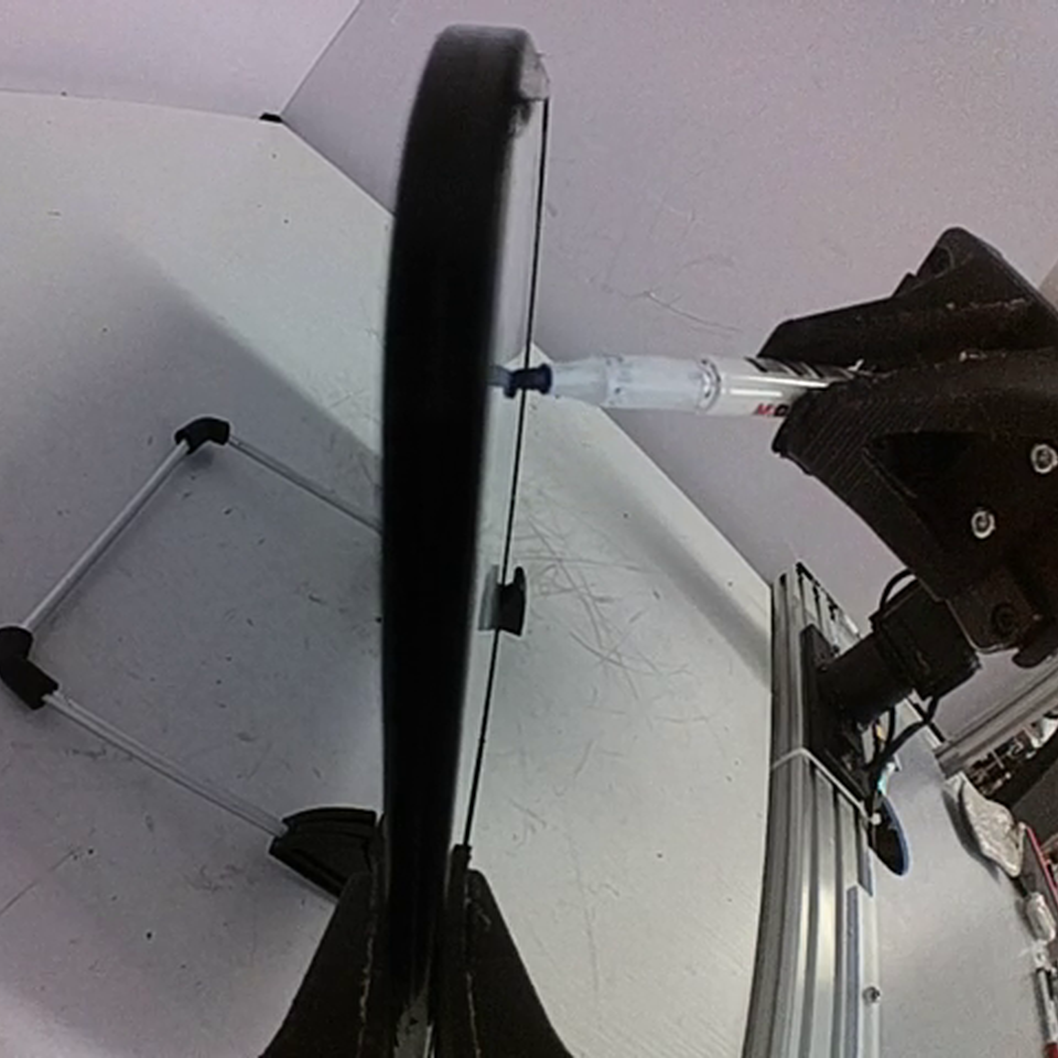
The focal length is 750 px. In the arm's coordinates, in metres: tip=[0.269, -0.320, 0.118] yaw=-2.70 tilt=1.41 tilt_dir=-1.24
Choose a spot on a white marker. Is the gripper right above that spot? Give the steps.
White marker: pixel (708, 386)
Where the gripper would land: (150, 1027)
Error right in the picture: about 0.013 m
Error up in the picture: about 0.063 m
Picture right, in the arm's axes = (cos(yaw), sin(yaw)) = (cos(-2.70), sin(-2.70)) = (-0.904, -0.427)
Picture up, in the arm's axes = (-sin(yaw), cos(yaw)) = (0.427, -0.904)
Move = error right * picture right + error up * picture up = 0.013 * (-0.904, -0.427) + 0.063 * (0.427, -0.904) = (0.015, -0.063) m
Goal = tip + move = (0.269, -0.320) + (0.015, -0.063) = (0.284, -0.383) m
Distance to move = sqrt(0.015^2 + (-0.063)^2) = 0.065 m
Lined up (within 0.02 m)? 0.065 >= 0.02, so no
